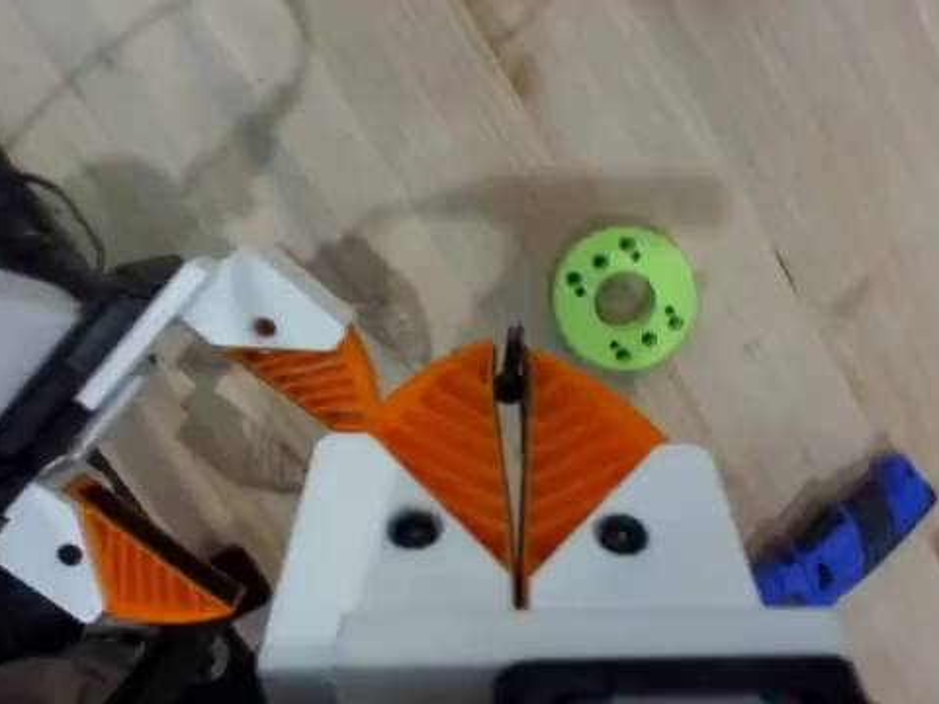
Q: need width of the disc
Reply in plain English.
A: About 8.8 centimetres, judging by the image.
Q: What depth does the camera see the disc at? Reply in plain English.
A: Close to 45.7 centimetres.
